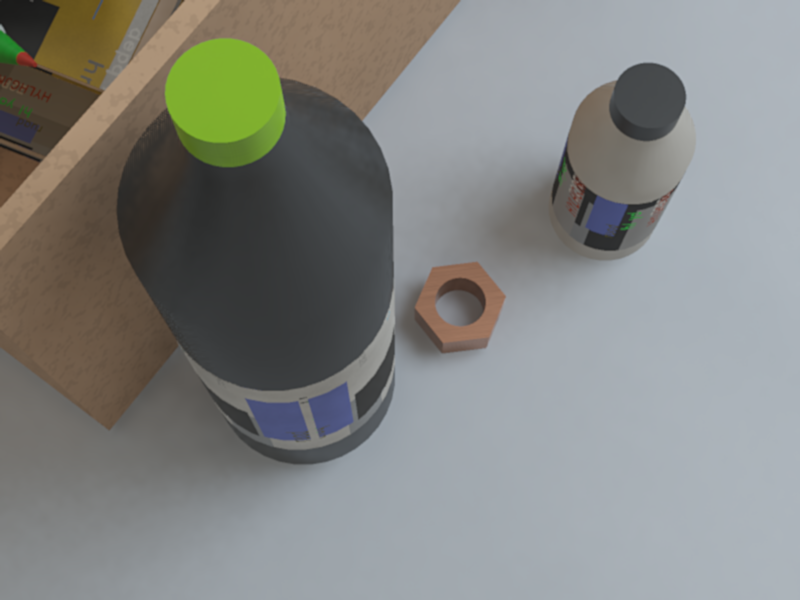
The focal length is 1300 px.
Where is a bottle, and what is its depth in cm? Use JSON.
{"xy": [268, 250], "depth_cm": 37.7}
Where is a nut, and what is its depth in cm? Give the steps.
Position in the image: (471, 284)
Endpoints: (440, 351), (477, 262)
Size in the image = √((477 − 440)² + (351 − 262)²) = 96 px
True size ≈ 4.7 cm
Distance from the camera = focal length × true size / size in the image = 1300 × 4.7 / 96 = 63.6 cm
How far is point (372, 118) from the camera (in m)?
0.676
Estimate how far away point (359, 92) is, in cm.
64.0
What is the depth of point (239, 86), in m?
0.339
